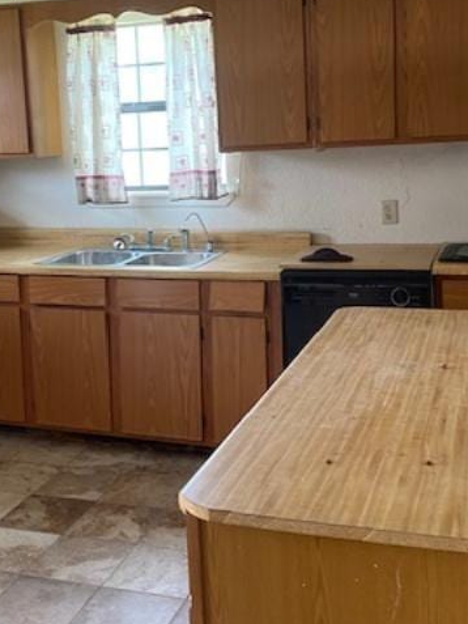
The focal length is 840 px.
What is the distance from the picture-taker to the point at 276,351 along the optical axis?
3.62 m

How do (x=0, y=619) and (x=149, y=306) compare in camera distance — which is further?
(x=149, y=306)

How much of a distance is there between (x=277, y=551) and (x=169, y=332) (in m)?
2.52

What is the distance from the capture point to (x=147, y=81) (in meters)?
4.21

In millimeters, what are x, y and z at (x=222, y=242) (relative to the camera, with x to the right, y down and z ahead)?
(-57, -350, 4207)

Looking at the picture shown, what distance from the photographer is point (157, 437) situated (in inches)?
153

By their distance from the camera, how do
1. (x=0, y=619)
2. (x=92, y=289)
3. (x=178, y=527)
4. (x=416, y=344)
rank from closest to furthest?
1. (x=416, y=344)
2. (x=0, y=619)
3. (x=178, y=527)
4. (x=92, y=289)

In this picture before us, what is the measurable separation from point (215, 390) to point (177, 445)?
14.9 inches

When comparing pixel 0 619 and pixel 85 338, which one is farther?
pixel 85 338

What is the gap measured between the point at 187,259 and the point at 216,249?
0.18 m

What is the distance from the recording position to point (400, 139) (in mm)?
3568

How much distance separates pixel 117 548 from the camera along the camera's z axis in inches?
120

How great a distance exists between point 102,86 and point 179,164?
579mm

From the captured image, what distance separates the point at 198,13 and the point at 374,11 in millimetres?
920

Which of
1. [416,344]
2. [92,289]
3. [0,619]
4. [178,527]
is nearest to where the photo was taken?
[416,344]

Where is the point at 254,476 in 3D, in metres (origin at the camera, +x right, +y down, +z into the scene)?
(0.03, 0.26, 1.37)

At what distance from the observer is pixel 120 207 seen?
4358mm

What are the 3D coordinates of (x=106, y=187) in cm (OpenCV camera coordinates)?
(-66, -65, 430)

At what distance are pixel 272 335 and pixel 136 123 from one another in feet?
4.72

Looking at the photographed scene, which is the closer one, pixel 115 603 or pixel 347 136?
pixel 115 603

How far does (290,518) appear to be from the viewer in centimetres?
124

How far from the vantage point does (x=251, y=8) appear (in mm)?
3624

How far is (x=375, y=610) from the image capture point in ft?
4.04
